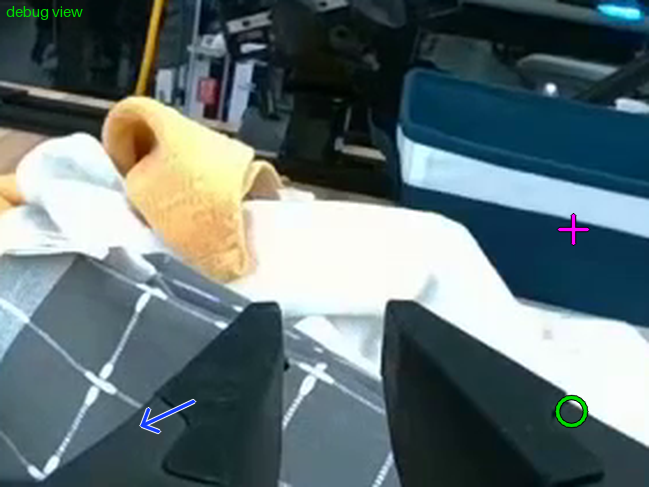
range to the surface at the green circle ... 0.074 m
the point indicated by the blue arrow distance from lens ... 0.067 m
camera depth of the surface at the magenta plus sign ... 0.459 m
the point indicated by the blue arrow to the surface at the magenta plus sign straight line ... 0.425 m
